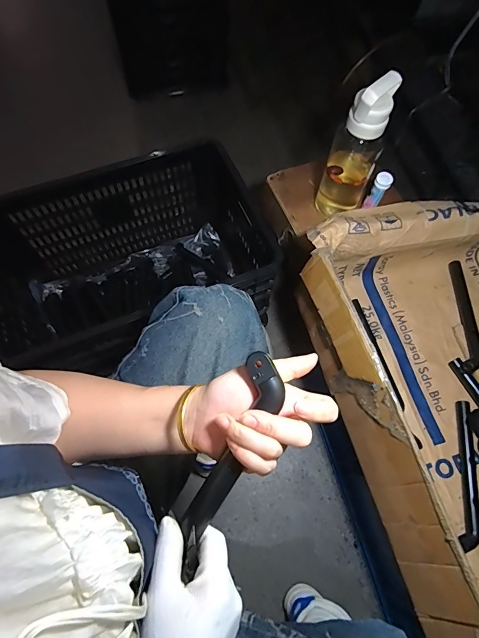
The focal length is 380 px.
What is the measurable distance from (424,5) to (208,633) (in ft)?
4.821

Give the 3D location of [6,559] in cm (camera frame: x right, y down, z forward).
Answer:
(-12.0, 12.4, 19.5)

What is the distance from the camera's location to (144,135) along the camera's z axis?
146.4 cm

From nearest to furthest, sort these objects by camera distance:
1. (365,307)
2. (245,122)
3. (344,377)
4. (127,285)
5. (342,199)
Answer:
1. (344,377)
2. (365,307)
3. (342,199)
4. (127,285)
5. (245,122)

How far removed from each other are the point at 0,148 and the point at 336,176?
4.783 feet

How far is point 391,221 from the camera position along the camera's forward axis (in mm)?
674

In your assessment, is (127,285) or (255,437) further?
(127,285)

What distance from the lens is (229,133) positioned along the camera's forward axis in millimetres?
1394

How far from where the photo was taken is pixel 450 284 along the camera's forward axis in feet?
2.489

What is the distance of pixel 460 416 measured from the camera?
2.190ft

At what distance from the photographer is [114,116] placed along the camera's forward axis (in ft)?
4.784

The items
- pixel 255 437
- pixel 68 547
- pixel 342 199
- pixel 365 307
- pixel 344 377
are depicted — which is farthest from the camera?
pixel 342 199

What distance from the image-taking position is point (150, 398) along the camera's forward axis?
358mm

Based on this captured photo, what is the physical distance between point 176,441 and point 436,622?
0.502m

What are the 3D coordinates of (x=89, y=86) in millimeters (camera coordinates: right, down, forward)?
(-546, -844, 1411)

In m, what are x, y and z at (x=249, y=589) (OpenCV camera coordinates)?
(0.020, 0.542, 0.747)

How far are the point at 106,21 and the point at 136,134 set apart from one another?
1.103ft

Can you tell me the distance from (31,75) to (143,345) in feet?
4.898

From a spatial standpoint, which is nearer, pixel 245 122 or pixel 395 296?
pixel 395 296

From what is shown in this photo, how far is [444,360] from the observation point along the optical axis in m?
0.708

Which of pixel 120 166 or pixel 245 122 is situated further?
pixel 245 122

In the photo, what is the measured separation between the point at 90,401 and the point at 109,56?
144.9 centimetres

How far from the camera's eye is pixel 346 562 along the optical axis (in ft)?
2.515
